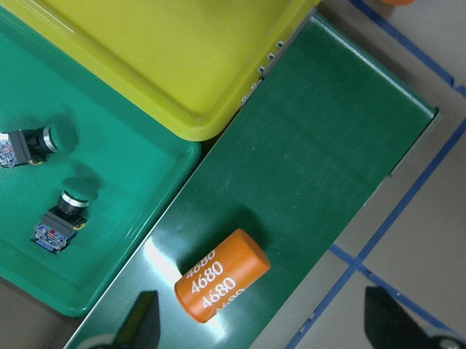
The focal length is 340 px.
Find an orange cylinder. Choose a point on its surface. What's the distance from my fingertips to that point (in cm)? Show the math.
Where the fingertips would meet: at (259, 296), depth ~ 16.0 cm
Orange cylinder: at (222, 275), depth ~ 28.3 cm
Forward = object depth - fingertip depth = 28.3 - 16.0 = 12.3 cm
Right of the fingertips ~ -2.2 cm
Down from the fingertips ~ 2.7 cm
Distance = sqrt(forward**2 + right**2 + down**2) = sqrt(12.3**2 + (-2.2)**2 + 2.7**2) = 12.8 cm
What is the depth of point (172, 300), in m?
0.330
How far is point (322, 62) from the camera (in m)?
0.309
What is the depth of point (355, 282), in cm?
41.4
